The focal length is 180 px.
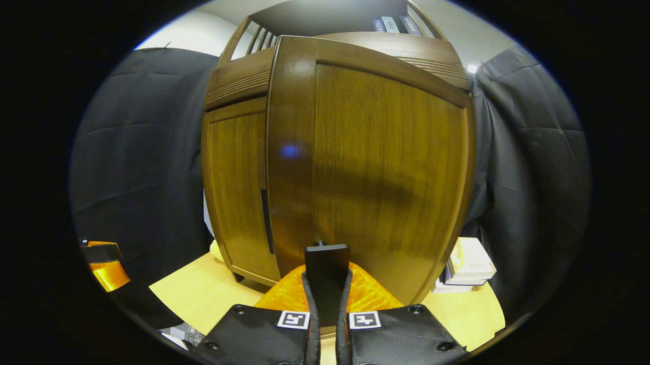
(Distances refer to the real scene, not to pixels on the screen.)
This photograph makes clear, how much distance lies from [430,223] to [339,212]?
0.089 metres

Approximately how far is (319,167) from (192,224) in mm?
625

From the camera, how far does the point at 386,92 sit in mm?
100

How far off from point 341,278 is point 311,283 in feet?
0.068

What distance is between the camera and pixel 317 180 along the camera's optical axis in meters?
0.135

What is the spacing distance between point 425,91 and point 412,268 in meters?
0.193

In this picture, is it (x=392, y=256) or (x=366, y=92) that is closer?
(x=366, y=92)

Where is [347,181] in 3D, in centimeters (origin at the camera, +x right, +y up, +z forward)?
(1.7, 0.1, 13.4)

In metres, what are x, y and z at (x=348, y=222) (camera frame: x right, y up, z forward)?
(0.020, -0.038, 0.141)

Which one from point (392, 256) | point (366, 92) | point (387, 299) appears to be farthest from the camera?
point (392, 256)

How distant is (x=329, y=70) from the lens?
0.098m

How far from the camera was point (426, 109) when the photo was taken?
10.0 centimetres

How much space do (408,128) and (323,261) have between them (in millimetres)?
116

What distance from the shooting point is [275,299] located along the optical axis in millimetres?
76

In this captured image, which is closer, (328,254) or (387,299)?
(387,299)

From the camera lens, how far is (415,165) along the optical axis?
4.99 inches

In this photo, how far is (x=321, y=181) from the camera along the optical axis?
0.135 m

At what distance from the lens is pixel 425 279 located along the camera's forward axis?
6.15 inches

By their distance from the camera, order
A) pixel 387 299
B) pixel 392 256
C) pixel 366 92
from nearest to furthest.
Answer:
pixel 387 299 < pixel 366 92 < pixel 392 256

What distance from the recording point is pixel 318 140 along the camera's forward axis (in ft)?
0.418

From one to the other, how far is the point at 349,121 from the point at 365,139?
0.022 metres

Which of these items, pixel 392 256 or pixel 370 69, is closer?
pixel 370 69

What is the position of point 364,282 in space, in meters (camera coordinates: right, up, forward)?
(0.026, -0.074, 0.096)
